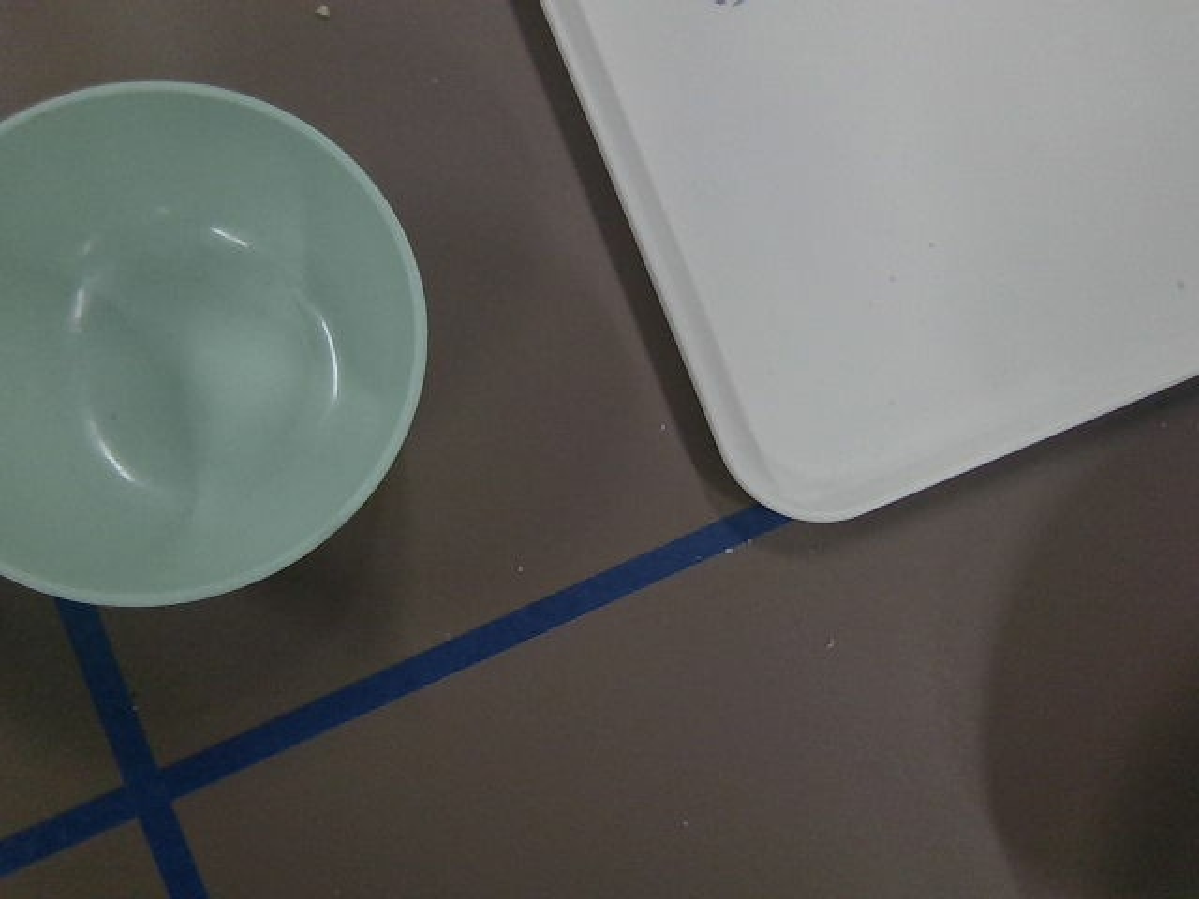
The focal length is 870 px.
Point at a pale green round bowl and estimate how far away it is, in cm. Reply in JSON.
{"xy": [214, 338], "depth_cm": 25.8}
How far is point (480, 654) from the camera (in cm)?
27.0
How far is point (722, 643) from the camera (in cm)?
27.9
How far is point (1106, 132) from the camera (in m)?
0.316
